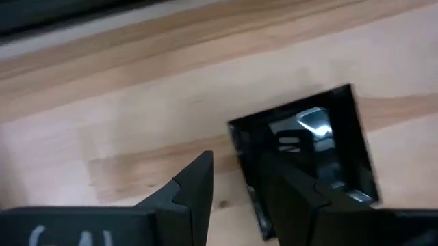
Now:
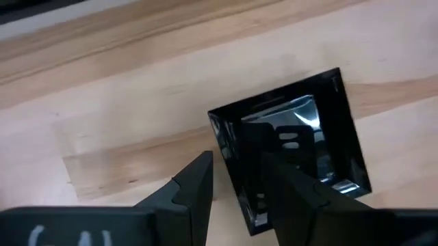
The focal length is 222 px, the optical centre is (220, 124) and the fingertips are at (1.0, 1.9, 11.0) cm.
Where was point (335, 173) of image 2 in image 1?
[345, 182]
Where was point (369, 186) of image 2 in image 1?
[377, 195]
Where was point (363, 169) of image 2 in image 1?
[374, 179]
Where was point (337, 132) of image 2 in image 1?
[347, 143]
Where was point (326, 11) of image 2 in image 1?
[338, 30]
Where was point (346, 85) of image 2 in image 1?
[357, 98]
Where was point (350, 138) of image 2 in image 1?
[360, 149]
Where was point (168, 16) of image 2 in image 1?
[189, 31]
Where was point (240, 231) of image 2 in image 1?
[254, 236]
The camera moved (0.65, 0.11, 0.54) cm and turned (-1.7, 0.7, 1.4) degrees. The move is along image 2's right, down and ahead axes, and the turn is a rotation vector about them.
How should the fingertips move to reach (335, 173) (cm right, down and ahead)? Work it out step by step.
Same point in image 1: (345, 182)
Lens distortion: small
With the camera's turn undone = (345, 182) rotated by (1.7, -0.7, -1.4) degrees = (342, 172)
Shift in x = 342 − 335 = 7 px, too small to triangulate
Depth ≈ 10.4 cm
Right of the camera = (x − centre x) × depth ÷ focal length = (335 − 220) × 10.4 ÷ 222 = 5.4 cm
Down from the camera = (y − centre y) × depth ÷ focal length = (173 − 124) × 10.4 ÷ 222 = 2.3 cm
Offset = (right, down, depth) − fingertips = (5.4, 2.3, 10.4) − (1.0, 1.9, 11.0) = (4.4, 0.4, -0.6) cm
Would the fingertips close on that exact spot? maybe
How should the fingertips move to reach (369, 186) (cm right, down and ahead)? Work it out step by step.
Same point in image 1: (377, 195)
Lens distortion: small
With the camera's turn undone = (377, 195) rotated by (1.7, -0.7, -1.4) degrees = (373, 183)
Shift in x = 373 − 369 = 4 px, too small to triangulate
Depth ≈ 10.2 cm
Right of the camera ≈ 7.0 cm
Down from the camera ≈ 2.9 cm
Offset = (right, down, depth) − fingertips = (7.0, 2.9, 10.2) − (1.0, 1.9, 11.0) = (6.0, 1.0, -0.8) cm
Would the fingertips close on that exact spot? no
